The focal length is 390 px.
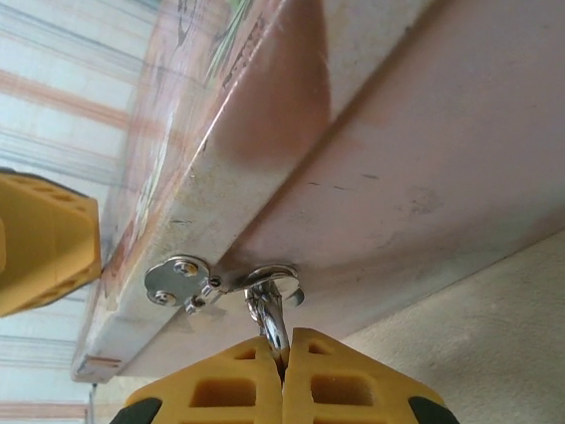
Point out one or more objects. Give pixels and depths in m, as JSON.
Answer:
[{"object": "metal latch", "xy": [268, 315], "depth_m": 0.087}, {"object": "pale speckled worktop", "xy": [509, 342], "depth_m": 0.095}, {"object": "small silver hasp plate", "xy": [179, 280], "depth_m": 0.083}, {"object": "pink decorated tin box", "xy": [384, 113], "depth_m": 0.056}]

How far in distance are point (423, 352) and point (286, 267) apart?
0.057 metres

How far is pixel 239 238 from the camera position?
0.250 feet

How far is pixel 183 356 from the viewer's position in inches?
5.41

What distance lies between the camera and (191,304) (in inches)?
3.58

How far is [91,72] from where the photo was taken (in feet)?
2.251

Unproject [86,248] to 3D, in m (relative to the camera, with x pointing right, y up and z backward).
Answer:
(-0.068, -0.013, -0.136)

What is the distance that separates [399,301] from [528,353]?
3.6cm

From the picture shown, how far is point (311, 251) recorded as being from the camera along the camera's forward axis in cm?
8.6

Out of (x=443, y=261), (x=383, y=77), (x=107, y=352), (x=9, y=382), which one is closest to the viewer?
(x=383, y=77)

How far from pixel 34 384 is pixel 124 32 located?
0.636 m

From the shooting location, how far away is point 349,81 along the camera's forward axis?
50 millimetres

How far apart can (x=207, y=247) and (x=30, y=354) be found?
74.9 centimetres

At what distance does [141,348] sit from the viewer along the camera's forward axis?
0.410 ft

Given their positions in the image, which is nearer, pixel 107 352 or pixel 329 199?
pixel 329 199

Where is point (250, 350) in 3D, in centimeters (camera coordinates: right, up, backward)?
(-0.7, -2.9, -8.3)

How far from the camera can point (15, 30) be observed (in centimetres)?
63.1

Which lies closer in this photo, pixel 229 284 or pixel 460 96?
pixel 460 96
